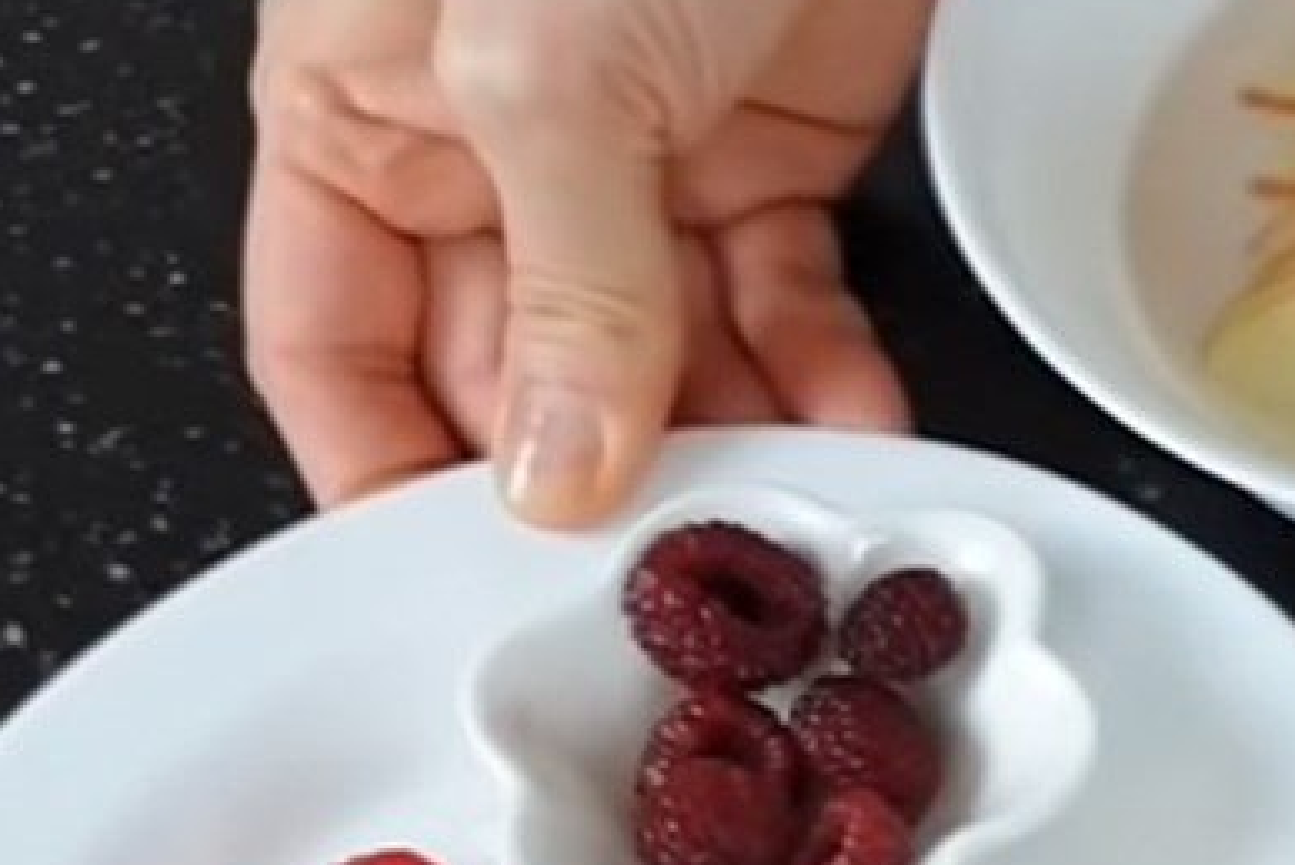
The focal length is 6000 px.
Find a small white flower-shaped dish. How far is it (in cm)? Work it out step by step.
Position in the image: (612, 706)
Edge pixels: (498, 779), (1066, 672)
Span in the image = sqrt((1066 - 498)**2 + (779 - 672)**2) = 578 px
Physical span ~ 7.5 cm
Distance = focal length * physical span / span in the image = 6000 * 7.5 / 578 = 77.9 cm
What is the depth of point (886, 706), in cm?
76.8
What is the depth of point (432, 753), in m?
0.80
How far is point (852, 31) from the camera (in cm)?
86.0
